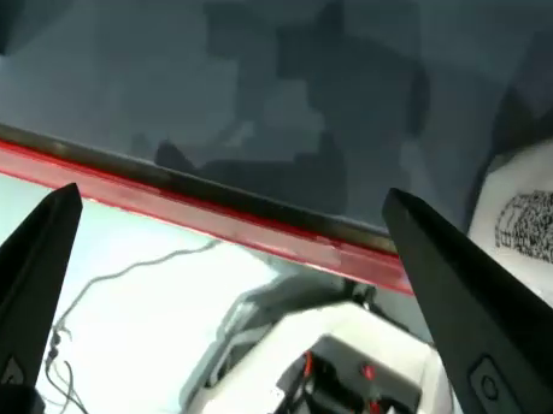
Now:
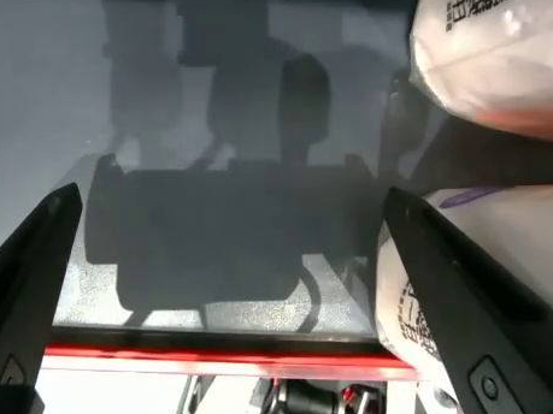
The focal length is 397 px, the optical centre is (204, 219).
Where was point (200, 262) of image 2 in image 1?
[365, 162]
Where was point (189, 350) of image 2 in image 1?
[336, 235]
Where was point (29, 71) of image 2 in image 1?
out of view
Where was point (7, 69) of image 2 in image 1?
out of view
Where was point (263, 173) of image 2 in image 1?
[441, 98]
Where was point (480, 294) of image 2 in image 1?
on the gripper
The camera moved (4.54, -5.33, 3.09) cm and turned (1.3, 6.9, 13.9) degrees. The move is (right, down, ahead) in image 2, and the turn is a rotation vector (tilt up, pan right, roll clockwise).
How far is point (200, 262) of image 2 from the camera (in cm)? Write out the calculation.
In image 1: (365, 162)
Lens distortion: small
Corrected for the turn = (365, 162) rotated by (-1.3, -6.9, -13.9) degrees = (295, 143)
Parallax in y = 143 - 262 = -119 px
Pixels from centre = 143 - 219 = -76 px
Depth = (focal length · move down - pixels from centre · move ahead) / parallax = (397 · (-5.33) - (-76) · 3.09) / (-119) = (-2116.01 - (-234.84)) / (-119) = -1881.17 / (-119) = 15.8 cm
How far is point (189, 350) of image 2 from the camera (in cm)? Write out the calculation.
In image 1: (336, 235)
Lens distortion: small
Corrected for the turn = (336, 235) rotated by (-1.3, -6.9, -13.9) degrees = (286, 218)
Parallax in y = 218 - 350 = -132 px
Pixels from centre = 218 - 219 = -1 px
Depth = (focal length · move down - pixels from centre · move ahead) / parallax = (397 · (-5.33) - (-1) · 3.09) / (-132) = (-2116.01 - (-3.09)) / (-132) = -2112.92 / (-132) = 16.0 cm
